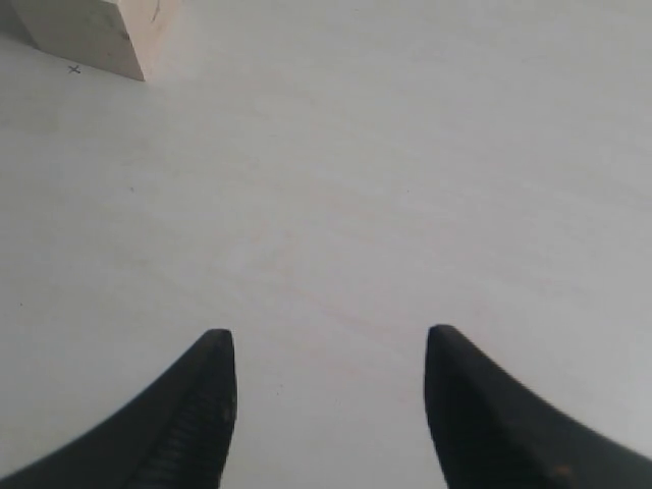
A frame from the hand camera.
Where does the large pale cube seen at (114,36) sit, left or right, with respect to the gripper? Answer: Left.
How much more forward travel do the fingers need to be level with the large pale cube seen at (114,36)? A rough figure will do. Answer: 254 millimetres.
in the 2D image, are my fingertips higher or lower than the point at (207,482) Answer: Higher.
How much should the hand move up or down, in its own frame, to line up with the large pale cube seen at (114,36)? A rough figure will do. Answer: Up by 74 millimetres.
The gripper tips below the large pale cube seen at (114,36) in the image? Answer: Yes.
